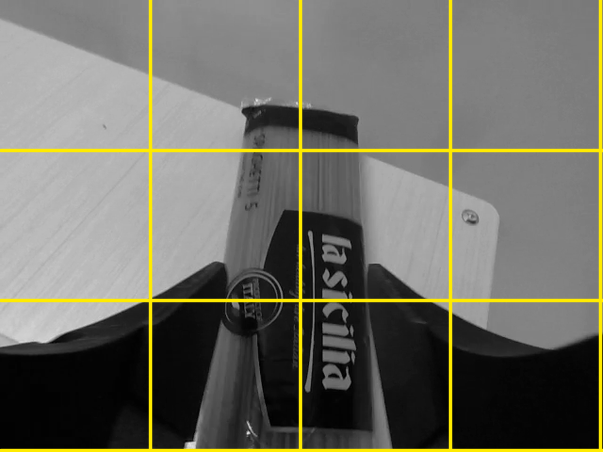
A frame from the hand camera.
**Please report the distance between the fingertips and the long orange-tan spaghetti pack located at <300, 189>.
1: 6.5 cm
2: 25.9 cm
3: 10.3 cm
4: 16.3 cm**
1: 6.5 cm

